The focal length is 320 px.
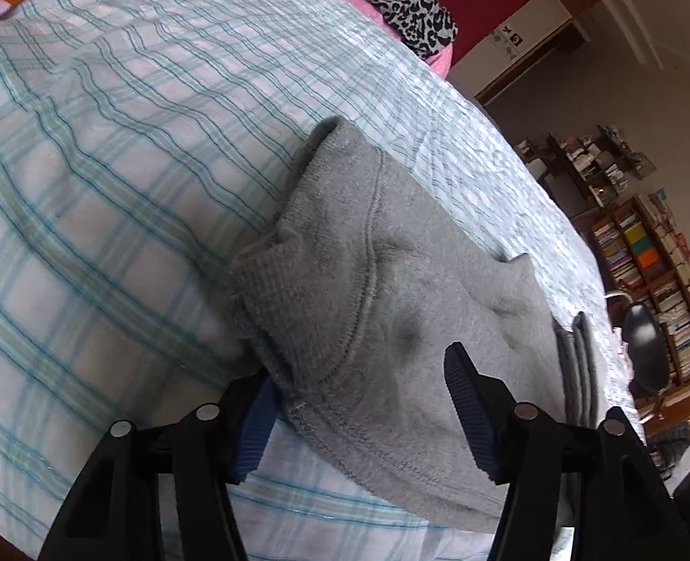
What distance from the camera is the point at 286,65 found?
0.24 metres

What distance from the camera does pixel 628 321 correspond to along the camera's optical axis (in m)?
0.98

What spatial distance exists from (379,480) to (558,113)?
466.1 centimetres

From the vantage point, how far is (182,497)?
0.05 metres

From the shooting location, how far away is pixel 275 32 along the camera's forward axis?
257 millimetres

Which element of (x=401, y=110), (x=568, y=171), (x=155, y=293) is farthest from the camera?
(x=568, y=171)

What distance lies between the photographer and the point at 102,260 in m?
0.09

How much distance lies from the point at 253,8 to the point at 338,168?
304mm

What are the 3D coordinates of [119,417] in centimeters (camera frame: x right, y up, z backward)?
(-7.0, -4.3, -7.4)

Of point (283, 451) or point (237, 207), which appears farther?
point (237, 207)

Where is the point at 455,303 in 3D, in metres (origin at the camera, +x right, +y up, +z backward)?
(0.055, -0.012, -0.154)

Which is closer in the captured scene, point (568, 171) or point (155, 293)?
point (155, 293)

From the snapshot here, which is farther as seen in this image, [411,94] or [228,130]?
[411,94]

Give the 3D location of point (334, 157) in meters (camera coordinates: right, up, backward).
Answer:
(-0.006, 0.059, -0.145)

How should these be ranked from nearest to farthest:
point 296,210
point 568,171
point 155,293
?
point 155,293 → point 296,210 → point 568,171

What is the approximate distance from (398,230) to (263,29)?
0.876 ft

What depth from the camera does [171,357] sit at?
9.3 cm

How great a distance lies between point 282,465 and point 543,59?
6380mm

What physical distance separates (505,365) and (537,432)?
13.9 cm

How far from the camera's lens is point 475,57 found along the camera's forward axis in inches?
111.08

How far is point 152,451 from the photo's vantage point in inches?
2.42

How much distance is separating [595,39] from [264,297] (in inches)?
243.03

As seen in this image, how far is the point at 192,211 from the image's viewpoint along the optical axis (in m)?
0.12
